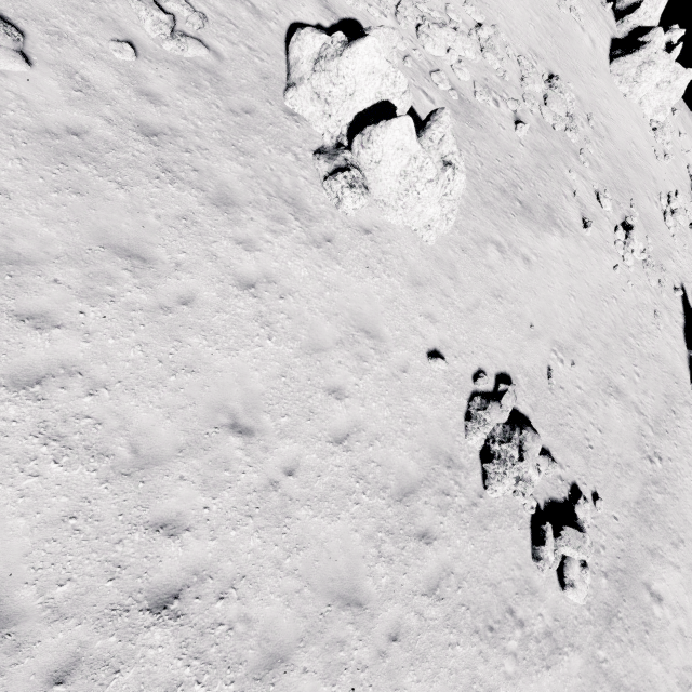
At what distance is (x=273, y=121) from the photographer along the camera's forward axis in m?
9.86

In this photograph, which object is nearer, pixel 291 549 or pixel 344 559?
pixel 291 549

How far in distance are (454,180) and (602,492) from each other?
1255 centimetres

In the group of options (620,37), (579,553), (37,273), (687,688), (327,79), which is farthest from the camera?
(620,37)

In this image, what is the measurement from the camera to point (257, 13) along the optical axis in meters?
10.9

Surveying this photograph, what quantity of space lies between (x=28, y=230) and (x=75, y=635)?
660 cm

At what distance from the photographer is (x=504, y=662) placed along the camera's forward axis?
8.61 metres

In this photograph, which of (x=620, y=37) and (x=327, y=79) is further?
(x=620, y=37)

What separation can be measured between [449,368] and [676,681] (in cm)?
1394

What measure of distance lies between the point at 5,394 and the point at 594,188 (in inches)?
1009

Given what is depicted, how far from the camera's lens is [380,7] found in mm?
14141

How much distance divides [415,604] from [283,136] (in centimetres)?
1248

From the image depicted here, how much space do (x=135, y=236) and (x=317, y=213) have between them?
4.58m

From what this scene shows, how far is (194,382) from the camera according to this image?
268 inches

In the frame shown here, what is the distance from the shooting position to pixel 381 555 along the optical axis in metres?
7.77

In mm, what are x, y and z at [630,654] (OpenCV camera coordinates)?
(9289, 10065, 11281)

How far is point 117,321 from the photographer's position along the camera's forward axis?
6453mm

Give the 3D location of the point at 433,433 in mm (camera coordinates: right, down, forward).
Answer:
(2413, 2413, 9594)

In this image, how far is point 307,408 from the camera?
7.89m

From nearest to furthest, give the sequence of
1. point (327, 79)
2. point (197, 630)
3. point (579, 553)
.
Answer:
1. point (197, 630)
2. point (327, 79)
3. point (579, 553)

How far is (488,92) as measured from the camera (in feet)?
53.3

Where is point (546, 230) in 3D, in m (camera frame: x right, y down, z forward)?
(9.20, -5.28, 15.88)
